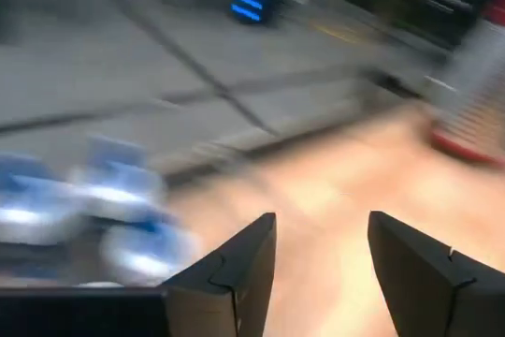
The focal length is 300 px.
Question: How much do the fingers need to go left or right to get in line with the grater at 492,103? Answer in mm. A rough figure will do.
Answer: Probably 275 mm to the right.

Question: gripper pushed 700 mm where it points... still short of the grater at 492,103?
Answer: No.

